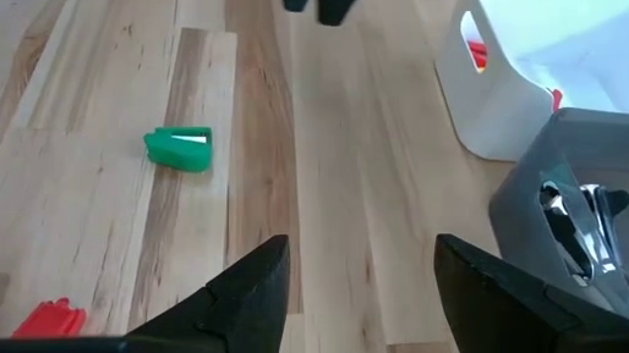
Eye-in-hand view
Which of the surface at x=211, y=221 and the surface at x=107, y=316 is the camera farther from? The surface at x=211, y=221.
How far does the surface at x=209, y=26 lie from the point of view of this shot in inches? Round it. 13 in.
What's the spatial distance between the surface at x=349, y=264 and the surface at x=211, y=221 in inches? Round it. 3 in.
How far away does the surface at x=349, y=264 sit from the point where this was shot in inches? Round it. 9 in.
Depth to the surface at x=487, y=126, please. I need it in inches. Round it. 11 in.
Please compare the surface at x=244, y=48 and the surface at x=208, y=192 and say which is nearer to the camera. The surface at x=208, y=192.
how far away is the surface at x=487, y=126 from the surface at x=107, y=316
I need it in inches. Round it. 10 in.
